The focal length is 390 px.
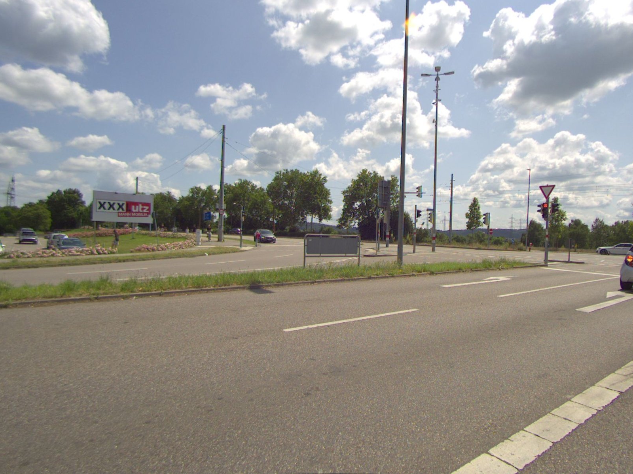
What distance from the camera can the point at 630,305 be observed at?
8164mm

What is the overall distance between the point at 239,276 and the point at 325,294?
220cm

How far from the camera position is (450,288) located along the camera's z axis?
381 inches

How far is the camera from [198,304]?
23.1 ft

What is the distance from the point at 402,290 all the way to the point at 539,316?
309 centimetres

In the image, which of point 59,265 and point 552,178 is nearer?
point 59,265

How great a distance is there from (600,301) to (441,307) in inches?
161

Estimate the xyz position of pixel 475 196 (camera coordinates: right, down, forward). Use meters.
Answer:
(27.68, -6.71, 66.39)

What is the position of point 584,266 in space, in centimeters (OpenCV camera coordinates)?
(1236, 132, 1726)

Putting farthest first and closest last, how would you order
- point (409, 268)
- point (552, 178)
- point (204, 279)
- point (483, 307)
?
point (552, 178)
point (409, 268)
point (204, 279)
point (483, 307)

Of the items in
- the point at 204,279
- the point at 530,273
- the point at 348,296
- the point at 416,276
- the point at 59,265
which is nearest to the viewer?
the point at 348,296

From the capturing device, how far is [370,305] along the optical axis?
735 centimetres

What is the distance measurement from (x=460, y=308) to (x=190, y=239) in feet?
106

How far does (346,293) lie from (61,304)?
529 centimetres

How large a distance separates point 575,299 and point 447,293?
2.89m

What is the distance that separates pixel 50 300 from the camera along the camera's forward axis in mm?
6933

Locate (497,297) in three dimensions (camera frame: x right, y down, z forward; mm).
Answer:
(4097, 1313, 8586)

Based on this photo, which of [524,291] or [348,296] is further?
[524,291]

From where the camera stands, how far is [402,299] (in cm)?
809

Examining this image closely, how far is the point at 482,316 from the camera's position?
6666mm

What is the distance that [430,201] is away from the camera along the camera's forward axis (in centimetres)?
3170

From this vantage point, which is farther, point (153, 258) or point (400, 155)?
point (153, 258)

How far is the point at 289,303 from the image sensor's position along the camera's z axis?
7318 millimetres
